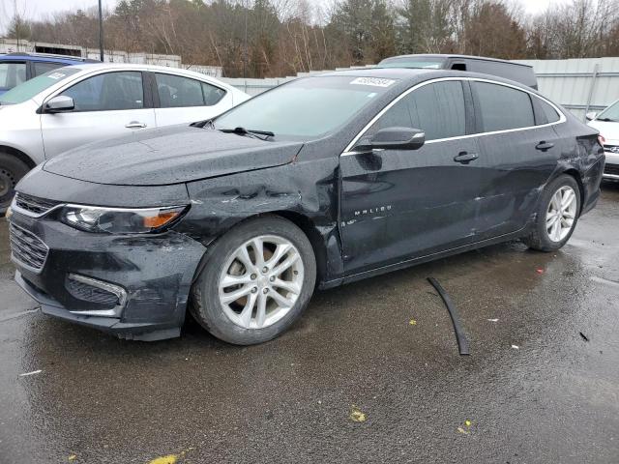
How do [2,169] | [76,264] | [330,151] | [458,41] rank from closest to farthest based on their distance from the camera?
[76,264]
[330,151]
[2,169]
[458,41]

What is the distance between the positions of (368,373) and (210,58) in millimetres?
38111

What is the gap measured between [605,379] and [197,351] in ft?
7.57

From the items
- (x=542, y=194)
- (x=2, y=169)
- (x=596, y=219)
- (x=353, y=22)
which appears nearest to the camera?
(x=542, y=194)

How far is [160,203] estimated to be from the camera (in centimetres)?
269

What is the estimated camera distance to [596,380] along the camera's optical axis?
2.97 metres

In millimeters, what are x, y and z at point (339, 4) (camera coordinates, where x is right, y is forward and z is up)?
(2060, 36031, 15399)

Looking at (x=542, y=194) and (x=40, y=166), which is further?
(x=542, y=194)

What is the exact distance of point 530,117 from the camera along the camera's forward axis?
4652mm

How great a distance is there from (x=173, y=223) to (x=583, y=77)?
45.2 feet

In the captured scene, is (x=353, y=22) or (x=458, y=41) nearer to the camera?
(x=458, y=41)

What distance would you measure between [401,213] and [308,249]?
792 millimetres

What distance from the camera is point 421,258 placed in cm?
394

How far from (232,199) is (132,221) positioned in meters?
0.53

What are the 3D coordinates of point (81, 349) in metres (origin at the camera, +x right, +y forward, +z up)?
(-1.30, 3.03, -0.67)

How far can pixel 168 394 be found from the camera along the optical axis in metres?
2.66

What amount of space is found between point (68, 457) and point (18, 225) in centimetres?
139

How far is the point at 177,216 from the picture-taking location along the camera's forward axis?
2715mm

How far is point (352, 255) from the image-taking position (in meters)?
3.46

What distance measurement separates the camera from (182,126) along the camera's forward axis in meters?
4.06

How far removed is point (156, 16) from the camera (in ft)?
141

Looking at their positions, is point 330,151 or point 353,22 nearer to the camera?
point 330,151

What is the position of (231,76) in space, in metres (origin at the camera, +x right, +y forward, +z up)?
(-5.21, 35.69, 10.39)
